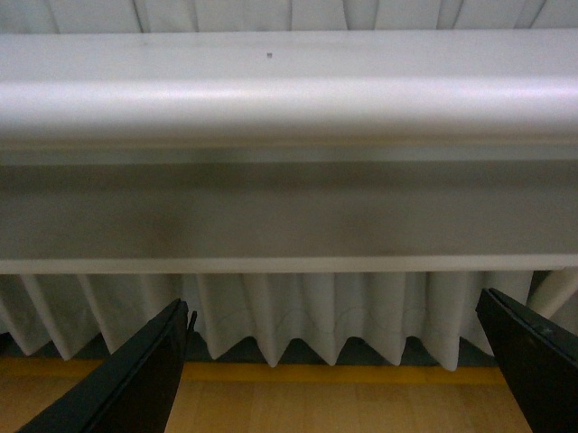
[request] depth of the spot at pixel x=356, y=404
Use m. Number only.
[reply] 0.771
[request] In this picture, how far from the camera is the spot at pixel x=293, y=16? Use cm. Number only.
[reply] 48.9
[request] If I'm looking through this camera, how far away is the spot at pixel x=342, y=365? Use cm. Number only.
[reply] 81.4
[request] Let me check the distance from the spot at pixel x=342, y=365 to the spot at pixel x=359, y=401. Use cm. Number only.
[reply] 8.1
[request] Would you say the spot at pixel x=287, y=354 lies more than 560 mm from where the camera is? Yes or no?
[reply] Yes
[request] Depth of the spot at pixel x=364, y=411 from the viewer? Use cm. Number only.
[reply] 76.1
